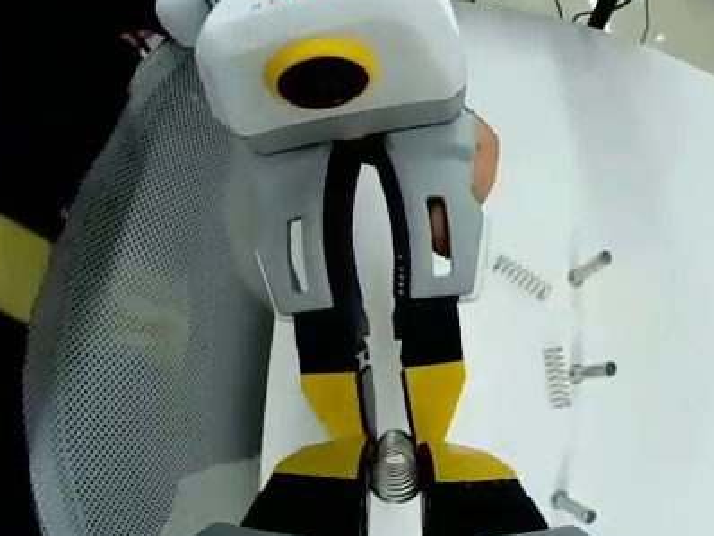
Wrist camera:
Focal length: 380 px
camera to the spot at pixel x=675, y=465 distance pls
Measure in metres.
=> around 0.230 metres
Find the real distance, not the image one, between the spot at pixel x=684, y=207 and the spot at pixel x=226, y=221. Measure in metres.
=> around 0.479 metres
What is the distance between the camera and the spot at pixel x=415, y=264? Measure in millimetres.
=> around 125 millimetres
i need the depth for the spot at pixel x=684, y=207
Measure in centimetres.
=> around 31.0 centimetres
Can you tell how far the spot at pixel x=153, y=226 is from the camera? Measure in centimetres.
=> around 23.6 centimetres
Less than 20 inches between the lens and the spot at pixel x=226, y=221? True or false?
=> true
